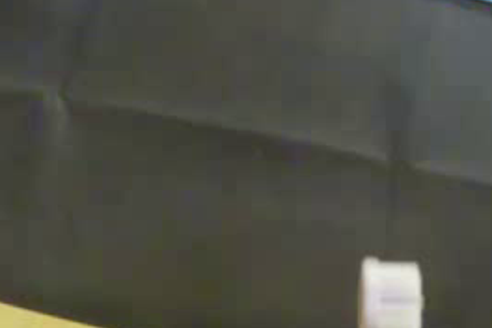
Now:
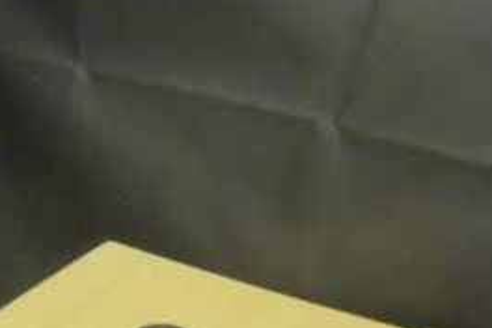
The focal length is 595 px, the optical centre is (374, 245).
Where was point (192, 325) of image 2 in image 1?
out of view
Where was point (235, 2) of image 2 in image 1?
out of view
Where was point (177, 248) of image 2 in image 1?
out of view
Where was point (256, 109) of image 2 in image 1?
out of view
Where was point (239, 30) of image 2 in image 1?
out of view
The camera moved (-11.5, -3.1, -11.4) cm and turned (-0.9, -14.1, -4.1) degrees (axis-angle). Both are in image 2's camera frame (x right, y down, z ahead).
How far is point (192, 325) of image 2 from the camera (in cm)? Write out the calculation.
In image 1: out of view, so can't triangulate
Estimated depth ≈ 53.5 cm
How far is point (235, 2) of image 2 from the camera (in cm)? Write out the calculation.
In image 1: out of view, so can't triangulate
Estimated depth ≈ 63.9 cm
